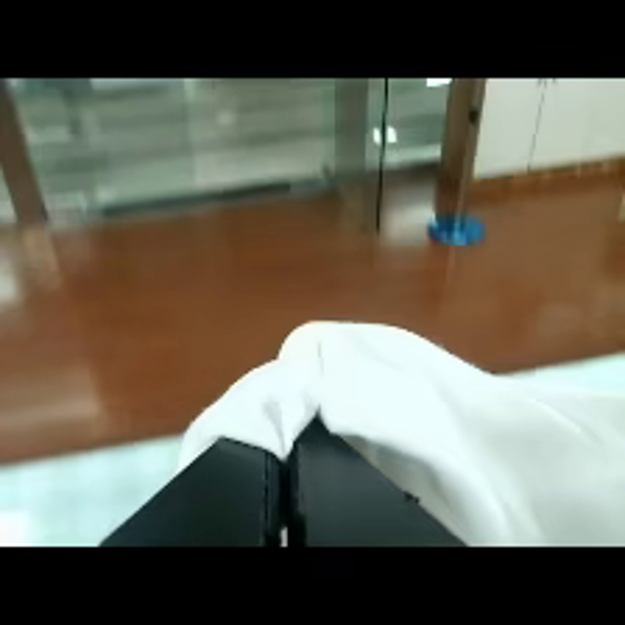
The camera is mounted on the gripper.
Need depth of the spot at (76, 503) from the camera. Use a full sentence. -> From where the picture was taken, the spot at (76, 503) is about 902 millimeters away.
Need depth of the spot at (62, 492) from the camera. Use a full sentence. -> From where the picture was taken, the spot at (62, 492) is about 920 millimeters away.
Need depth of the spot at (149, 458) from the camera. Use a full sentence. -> From where the picture was taken, the spot at (149, 458) is about 964 millimeters away.
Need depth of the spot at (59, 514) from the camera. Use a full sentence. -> From where the picture was taken, the spot at (59, 514) is about 888 millimeters away.
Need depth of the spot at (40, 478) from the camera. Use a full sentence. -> From where the picture was taken, the spot at (40, 478) is about 942 millimeters away.
